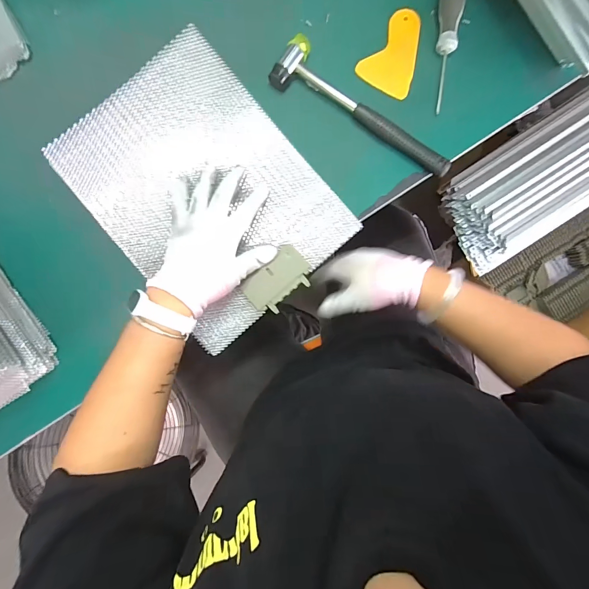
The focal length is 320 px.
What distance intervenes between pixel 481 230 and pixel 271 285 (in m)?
0.384

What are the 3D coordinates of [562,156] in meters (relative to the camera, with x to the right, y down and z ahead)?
(0.448, -0.231, 0.531)

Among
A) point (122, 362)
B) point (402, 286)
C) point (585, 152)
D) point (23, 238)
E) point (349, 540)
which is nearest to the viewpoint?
point (349, 540)

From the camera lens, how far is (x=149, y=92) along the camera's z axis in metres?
0.404

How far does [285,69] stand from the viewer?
381 mm

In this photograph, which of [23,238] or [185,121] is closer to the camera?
[185,121]

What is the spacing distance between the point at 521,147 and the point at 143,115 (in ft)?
1.951

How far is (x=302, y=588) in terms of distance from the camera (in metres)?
0.189

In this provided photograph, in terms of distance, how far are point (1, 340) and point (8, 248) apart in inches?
5.86

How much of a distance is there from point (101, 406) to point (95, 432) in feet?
0.075

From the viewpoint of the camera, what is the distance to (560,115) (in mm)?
547

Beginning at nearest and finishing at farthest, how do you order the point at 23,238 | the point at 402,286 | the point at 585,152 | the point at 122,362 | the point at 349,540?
the point at 349,540
the point at 122,362
the point at 402,286
the point at 23,238
the point at 585,152

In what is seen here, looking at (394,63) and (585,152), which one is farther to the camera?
(585,152)

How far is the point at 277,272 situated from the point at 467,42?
38.0 cm

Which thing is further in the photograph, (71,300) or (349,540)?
(71,300)

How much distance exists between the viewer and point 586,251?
0.815 metres

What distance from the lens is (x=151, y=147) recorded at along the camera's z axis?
0.406m

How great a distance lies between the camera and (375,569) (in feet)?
0.635

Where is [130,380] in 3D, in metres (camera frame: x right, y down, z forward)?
(-0.160, 0.084, 0.310)

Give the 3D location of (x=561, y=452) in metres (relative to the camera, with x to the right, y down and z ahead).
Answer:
(0.172, 0.102, 0.205)

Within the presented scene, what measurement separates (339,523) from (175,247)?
12.01 inches

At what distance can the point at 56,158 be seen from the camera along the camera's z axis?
40.1 cm

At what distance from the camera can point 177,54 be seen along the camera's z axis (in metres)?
0.399
